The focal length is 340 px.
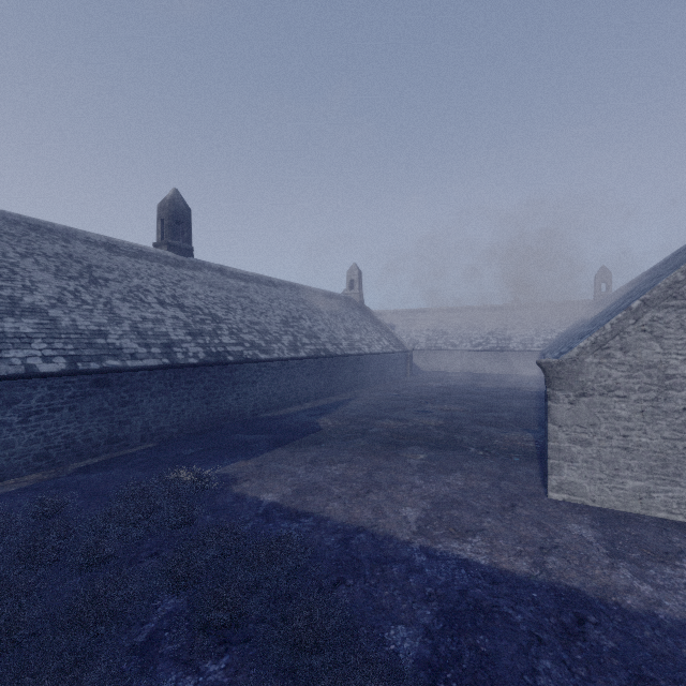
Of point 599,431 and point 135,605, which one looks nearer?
point 135,605

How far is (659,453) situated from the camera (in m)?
7.30

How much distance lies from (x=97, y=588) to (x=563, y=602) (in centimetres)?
650

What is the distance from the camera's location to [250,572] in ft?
16.8

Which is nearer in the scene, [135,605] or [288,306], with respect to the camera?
[135,605]

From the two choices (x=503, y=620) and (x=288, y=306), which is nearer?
(x=503, y=620)

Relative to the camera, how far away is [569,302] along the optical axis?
43531 millimetres

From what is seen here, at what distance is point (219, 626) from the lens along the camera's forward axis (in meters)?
4.45

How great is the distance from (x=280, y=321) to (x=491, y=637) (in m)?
20.1

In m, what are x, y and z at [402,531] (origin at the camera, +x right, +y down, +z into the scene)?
(1.18, 3.72, 6.79)

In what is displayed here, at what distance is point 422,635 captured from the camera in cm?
437

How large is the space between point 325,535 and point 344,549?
583 mm

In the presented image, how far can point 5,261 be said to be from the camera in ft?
39.7

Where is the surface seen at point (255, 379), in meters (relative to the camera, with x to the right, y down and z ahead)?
(-4.45, 1.89, 17.48)

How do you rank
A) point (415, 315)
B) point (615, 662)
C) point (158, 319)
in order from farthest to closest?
point (415, 315), point (158, 319), point (615, 662)

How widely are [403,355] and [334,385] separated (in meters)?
14.4

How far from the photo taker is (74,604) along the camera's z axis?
4.37 m

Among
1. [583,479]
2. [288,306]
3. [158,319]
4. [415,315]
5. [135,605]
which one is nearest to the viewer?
[135,605]

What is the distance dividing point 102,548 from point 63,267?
41.0ft

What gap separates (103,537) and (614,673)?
7.69 metres

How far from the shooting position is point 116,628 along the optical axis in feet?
14.7

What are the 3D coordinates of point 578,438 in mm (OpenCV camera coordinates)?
(5450, 2222, 7945)

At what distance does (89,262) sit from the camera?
15.1 meters
